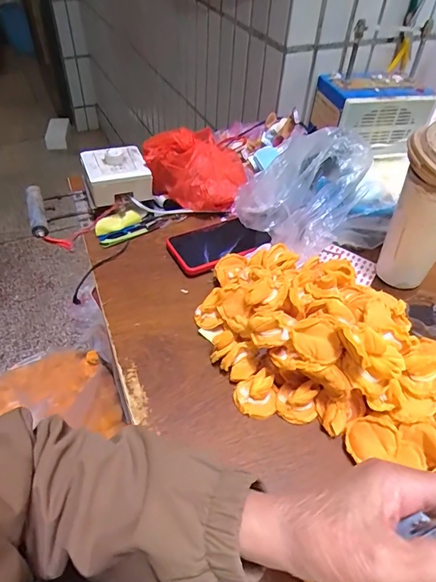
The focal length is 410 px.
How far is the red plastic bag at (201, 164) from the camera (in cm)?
64.7
